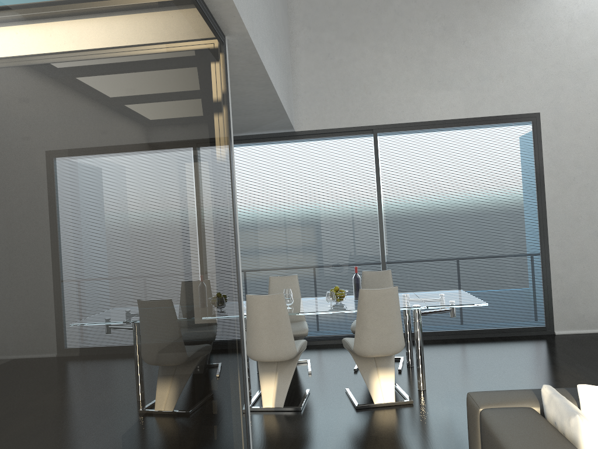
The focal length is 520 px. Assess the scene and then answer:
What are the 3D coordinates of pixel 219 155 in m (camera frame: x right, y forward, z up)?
(-0.44, 2.89, 0.39)

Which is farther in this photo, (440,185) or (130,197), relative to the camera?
(440,185)

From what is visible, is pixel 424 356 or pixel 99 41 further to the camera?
pixel 424 356

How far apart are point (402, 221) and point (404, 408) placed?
282cm

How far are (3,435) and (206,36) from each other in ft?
7.47

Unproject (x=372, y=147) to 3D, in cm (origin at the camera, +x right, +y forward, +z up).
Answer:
(92, 647, 96)

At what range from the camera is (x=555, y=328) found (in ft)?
20.6

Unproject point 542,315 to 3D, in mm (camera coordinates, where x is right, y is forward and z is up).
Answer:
(2960, 6303, -1105)

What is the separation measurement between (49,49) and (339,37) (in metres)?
5.75

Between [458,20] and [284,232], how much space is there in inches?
134

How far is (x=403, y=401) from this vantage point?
418cm

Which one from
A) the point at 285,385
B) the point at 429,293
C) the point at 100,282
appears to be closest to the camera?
the point at 100,282

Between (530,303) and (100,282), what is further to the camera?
(530,303)

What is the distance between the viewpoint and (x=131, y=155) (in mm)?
1649

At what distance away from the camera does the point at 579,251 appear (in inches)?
247

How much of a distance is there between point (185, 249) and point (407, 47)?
5.19 metres

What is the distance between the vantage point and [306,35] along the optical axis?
654 centimetres

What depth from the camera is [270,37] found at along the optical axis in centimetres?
443

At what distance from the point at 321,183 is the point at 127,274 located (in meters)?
5.07

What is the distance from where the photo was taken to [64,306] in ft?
3.93

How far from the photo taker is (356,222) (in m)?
6.51

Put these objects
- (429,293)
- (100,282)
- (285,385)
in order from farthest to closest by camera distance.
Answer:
(429,293)
(285,385)
(100,282)

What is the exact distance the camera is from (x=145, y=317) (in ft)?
5.49
